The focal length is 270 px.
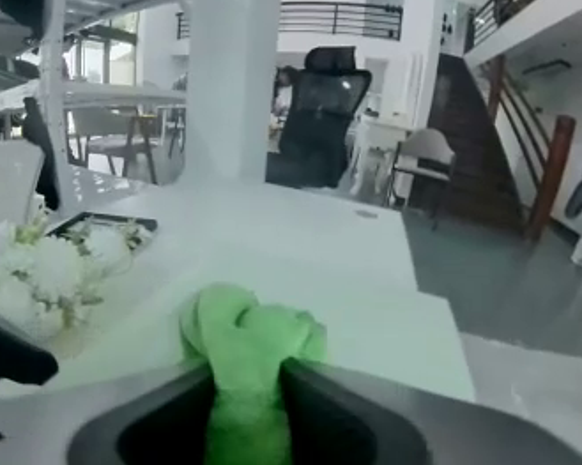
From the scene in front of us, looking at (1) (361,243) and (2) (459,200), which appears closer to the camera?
(1) (361,243)

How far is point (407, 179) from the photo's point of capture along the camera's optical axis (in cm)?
255.1

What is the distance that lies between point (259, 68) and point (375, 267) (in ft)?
2.392

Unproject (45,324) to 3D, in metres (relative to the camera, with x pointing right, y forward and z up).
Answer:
(-0.215, 0.172, -0.084)

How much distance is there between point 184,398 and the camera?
0.246 ft

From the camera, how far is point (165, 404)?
0.220 feet

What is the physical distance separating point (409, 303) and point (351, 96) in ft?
4.588

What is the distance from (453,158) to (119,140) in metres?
2.514

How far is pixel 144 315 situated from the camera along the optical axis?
17.3 centimetres

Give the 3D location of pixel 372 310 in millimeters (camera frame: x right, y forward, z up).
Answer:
(70, 223, -67)

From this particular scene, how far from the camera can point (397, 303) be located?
0.775 feet

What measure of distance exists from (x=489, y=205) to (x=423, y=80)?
154.6 centimetres

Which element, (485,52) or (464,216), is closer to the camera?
(464,216)

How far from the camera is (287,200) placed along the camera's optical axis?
685 millimetres

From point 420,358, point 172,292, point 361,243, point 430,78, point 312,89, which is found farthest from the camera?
point 430,78

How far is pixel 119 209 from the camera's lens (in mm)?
478

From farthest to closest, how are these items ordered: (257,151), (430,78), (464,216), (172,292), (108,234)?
(464,216), (430,78), (257,151), (108,234), (172,292)

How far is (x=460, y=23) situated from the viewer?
175.52 inches

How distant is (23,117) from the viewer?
392 mm

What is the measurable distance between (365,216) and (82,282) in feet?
1.935

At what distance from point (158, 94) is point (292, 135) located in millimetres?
965

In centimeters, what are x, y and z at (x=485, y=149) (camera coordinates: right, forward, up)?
(260.8, 308.7, 107.8)

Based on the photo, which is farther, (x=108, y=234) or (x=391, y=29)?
(x=391, y=29)
